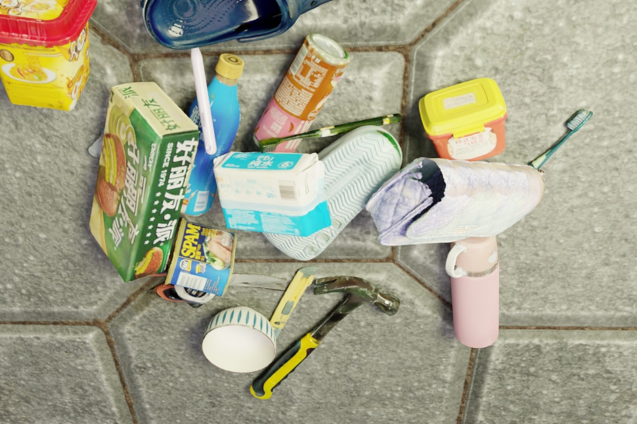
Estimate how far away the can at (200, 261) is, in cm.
84.3
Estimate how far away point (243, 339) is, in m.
0.921
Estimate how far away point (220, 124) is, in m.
0.717
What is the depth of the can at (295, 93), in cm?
71.3
